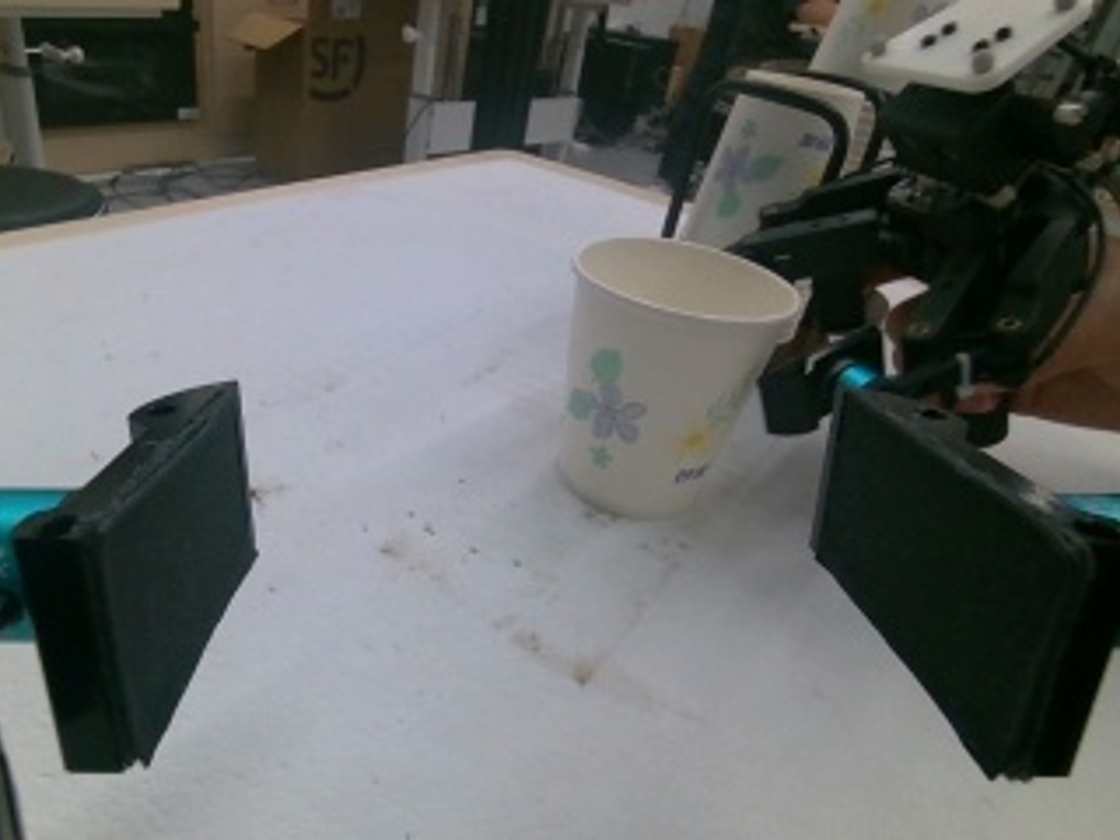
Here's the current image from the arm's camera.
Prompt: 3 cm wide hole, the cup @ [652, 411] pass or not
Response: no

